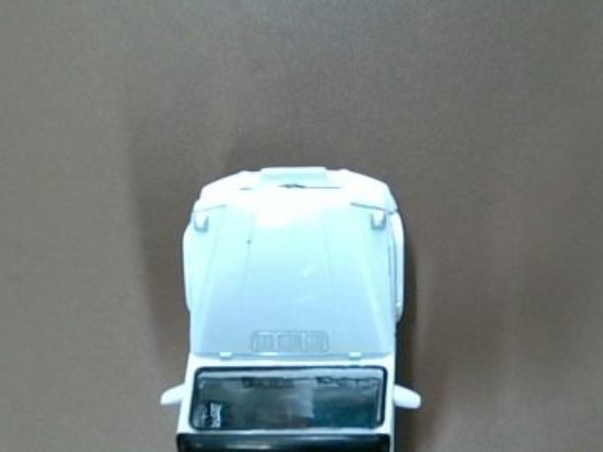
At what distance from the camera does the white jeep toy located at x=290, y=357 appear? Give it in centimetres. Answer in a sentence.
The z-distance from the camera to the white jeep toy located at x=290, y=357 is 13.0 cm.

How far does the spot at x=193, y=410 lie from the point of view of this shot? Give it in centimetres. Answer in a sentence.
The spot at x=193, y=410 appears at a camera distance of 12.5 cm.

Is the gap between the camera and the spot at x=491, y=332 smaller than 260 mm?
Yes

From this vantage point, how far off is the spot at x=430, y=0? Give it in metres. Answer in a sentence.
The spot at x=430, y=0 lies at roughly 0.148 m from the camera.

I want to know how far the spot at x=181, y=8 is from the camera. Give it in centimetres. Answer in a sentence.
The distance between the lens and the spot at x=181, y=8 is 15.5 cm.

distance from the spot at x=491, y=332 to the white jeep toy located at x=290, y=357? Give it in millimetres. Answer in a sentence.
The segment joining the spot at x=491, y=332 and the white jeep toy located at x=290, y=357 has a length of 59 mm.

